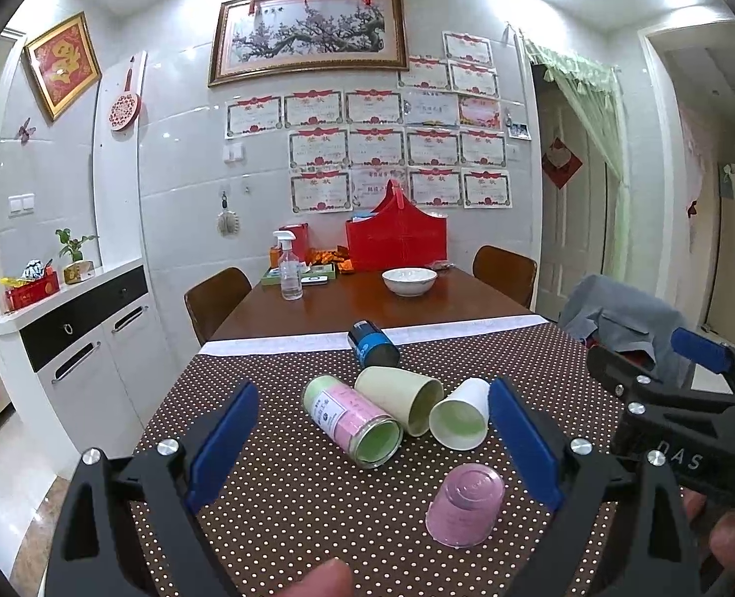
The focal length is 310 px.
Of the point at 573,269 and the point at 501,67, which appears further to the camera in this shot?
the point at 573,269

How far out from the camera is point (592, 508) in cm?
4.3

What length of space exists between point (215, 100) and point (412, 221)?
1.178 metres

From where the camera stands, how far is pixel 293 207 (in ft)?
4.501

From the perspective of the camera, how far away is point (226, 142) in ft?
4.066

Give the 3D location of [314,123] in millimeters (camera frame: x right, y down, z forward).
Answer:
(-255, -828, 1262)

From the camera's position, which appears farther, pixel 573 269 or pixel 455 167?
pixel 573 269

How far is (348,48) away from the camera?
3.748ft

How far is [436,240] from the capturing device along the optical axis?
127.5cm

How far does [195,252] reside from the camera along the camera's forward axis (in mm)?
1382

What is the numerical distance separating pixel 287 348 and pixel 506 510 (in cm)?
52.0

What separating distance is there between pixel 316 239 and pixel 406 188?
0.496 m

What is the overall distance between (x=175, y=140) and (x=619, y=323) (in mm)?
1996

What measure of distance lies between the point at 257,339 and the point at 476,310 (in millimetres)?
561

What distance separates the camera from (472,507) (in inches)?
7.73

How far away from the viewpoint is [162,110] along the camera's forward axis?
3.702ft

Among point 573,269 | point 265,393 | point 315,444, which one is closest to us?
point 315,444

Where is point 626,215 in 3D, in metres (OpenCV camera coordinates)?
(1.769, -0.573, 1.469)

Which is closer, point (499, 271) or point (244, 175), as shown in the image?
point (499, 271)

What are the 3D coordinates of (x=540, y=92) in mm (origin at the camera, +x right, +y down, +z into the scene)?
(1479, -1781, 1861)

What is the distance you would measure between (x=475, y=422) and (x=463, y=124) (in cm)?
146.9

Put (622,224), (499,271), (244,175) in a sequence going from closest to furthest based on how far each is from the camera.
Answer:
(499,271)
(244,175)
(622,224)

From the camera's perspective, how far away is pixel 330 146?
4.280 feet
